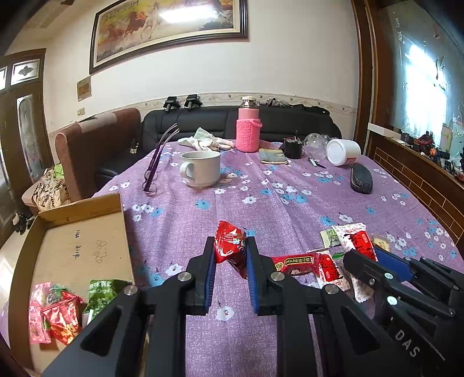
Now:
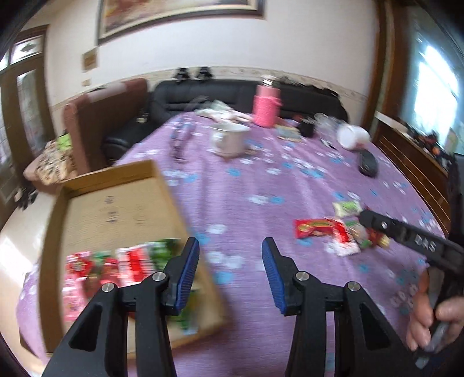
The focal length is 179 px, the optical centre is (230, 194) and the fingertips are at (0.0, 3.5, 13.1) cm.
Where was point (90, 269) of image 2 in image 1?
[50, 300]
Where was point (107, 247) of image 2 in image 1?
[66, 281]
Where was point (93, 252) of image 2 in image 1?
[54, 284]
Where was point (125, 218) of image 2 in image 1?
[86, 253]
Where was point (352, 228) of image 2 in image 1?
[340, 261]
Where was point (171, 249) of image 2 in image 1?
[115, 290]
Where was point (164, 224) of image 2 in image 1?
[117, 263]
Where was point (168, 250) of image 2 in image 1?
[113, 290]
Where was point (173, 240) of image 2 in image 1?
[120, 281]
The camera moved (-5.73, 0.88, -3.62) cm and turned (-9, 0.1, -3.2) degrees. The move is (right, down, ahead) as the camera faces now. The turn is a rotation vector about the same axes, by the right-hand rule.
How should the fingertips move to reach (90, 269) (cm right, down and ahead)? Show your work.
Match in image 1: (50, 300)
Lens distortion: too large to triangulate
Estimated depth: about 13.9 cm
Right of the camera: about -15.5 cm
Down from the camera: about 8.3 cm
From the fingertips = (right, down, depth) - fingertips = (-15.5, 8.3, 13.9) - (0.0, 3.5, 13.1) = (-15.5, 4.8, 0.8) cm
Between the fingers? no
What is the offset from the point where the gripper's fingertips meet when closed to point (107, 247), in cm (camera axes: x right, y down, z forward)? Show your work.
Match in image 1: (66, 281)
Lens distortion: too large to triangulate
Estimated depth: about 19.1 cm
Right of the camera: about -16.6 cm
Down from the camera: about 7.1 cm
From the fingertips = (right, down, depth) - fingertips = (-16.6, 7.1, 19.1) - (0.0, 3.5, 13.1) = (-16.6, 3.6, 6.0) cm
Between the fingers? no
